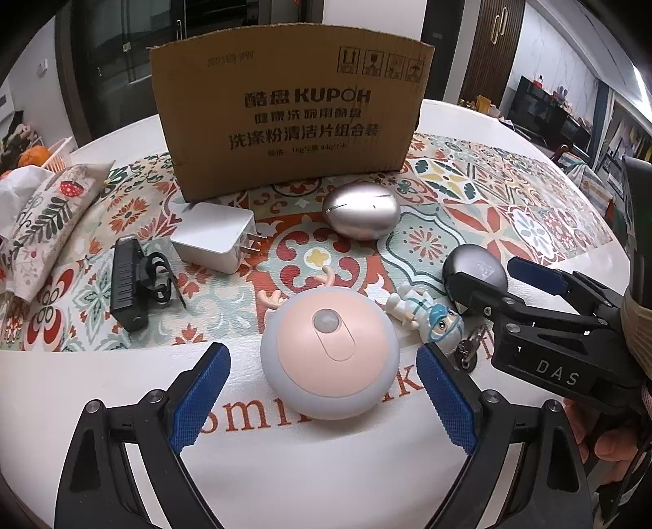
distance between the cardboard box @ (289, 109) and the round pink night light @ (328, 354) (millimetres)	172
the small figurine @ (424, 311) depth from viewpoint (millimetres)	135
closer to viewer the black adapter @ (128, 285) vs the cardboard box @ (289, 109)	black adapter
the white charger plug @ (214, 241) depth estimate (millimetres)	151
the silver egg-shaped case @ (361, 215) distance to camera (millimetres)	170
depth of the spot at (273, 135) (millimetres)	174
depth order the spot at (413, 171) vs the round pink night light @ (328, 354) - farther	spot at (413, 171)
